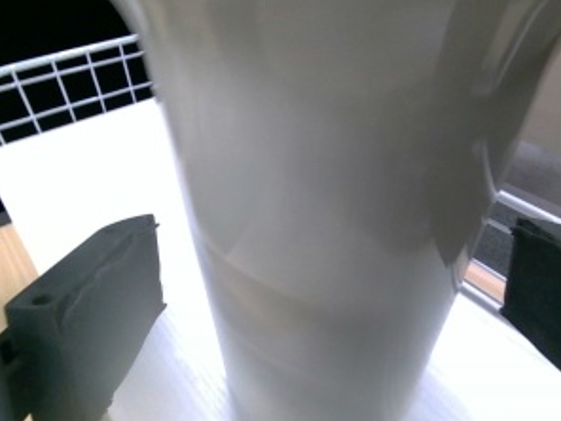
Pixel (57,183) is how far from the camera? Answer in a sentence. It's 26.5 centimeters away.
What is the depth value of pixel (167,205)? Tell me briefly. Close to 24.6 centimeters.
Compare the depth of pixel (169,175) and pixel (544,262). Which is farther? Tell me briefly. Farther: pixel (169,175)
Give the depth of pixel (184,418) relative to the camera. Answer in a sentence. I'd estimate 15.0 centimeters.
